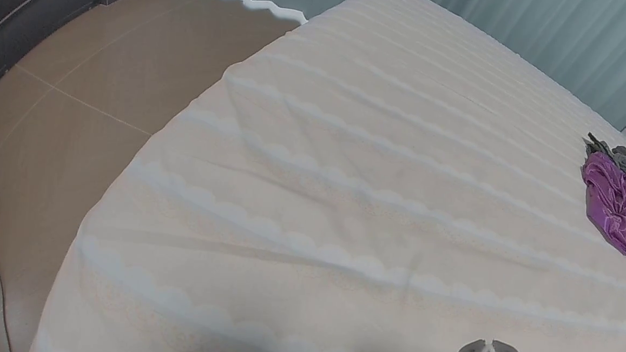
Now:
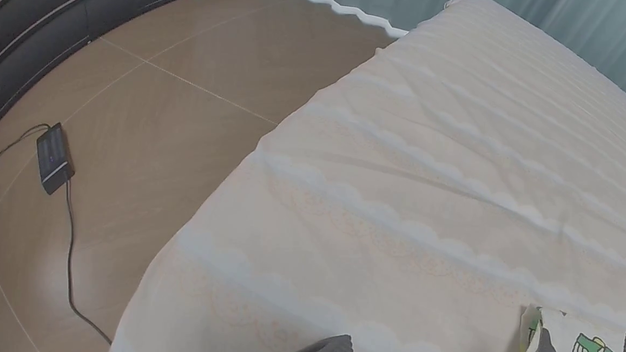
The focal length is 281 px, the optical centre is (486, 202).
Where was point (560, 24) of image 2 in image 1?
[484, 9]
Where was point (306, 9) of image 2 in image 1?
[216, 7]
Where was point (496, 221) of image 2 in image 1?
[313, 288]
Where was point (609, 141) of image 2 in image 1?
[512, 143]
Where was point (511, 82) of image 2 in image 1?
[390, 85]
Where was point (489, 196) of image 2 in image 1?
[309, 253]
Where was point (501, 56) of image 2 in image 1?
[387, 54]
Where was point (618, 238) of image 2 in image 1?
[497, 273]
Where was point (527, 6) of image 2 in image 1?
out of view
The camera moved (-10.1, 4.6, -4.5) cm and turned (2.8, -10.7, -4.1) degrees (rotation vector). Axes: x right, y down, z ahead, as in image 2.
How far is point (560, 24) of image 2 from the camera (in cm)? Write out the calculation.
Match in image 1: (484, 9)
Lens distortion: too large to triangulate
Depth ~ 124.5 cm
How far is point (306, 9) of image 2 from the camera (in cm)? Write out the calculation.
Match in image 1: (216, 7)
Lens distortion: too large to triangulate
Depth ~ 121.6 cm
